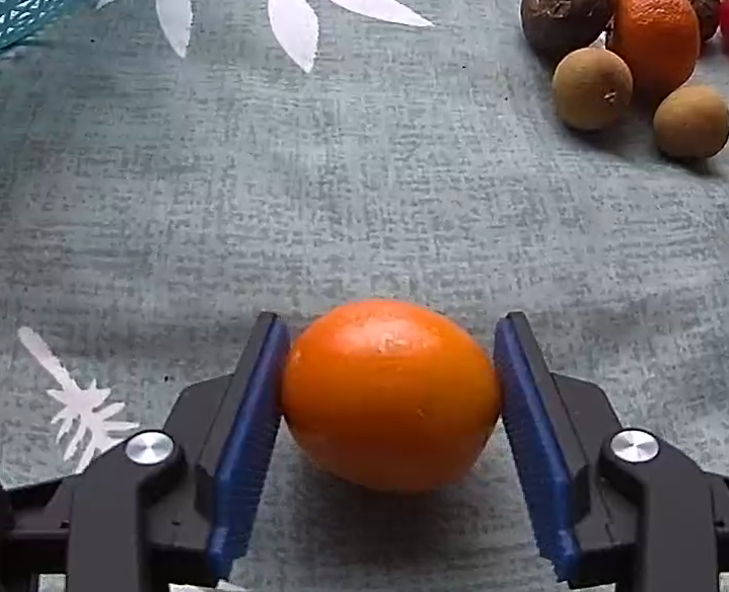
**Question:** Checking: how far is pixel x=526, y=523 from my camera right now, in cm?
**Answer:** 13 centimetres

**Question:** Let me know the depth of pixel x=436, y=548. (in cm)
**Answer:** 12 centimetres

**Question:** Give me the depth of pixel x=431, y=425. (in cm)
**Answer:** 10 centimetres

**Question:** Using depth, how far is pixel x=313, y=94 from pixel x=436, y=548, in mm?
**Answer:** 135 millimetres

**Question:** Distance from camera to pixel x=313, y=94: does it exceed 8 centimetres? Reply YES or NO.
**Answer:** YES

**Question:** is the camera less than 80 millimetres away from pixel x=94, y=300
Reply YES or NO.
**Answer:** NO

